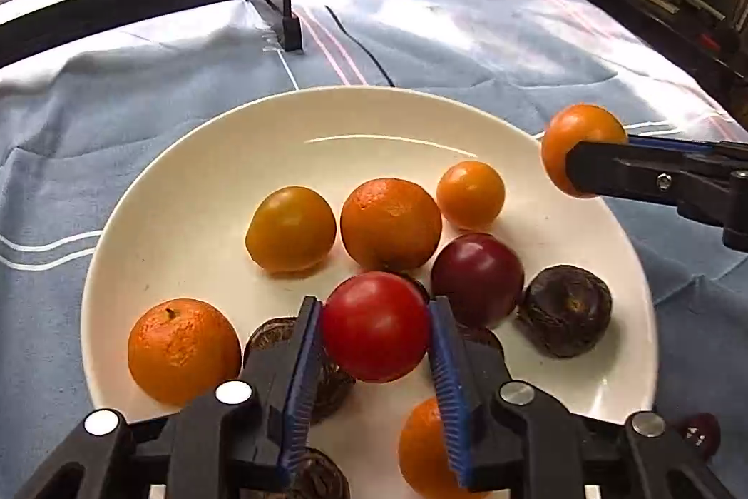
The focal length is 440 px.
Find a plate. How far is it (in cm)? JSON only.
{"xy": [209, 160], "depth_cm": 22.0}
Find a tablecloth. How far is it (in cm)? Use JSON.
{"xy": [21, 199], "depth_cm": 20.8}
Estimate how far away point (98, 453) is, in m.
0.06
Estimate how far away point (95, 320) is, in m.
0.14
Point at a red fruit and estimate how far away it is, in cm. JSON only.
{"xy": [375, 323], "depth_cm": 10.6}
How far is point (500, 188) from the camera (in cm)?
21.8
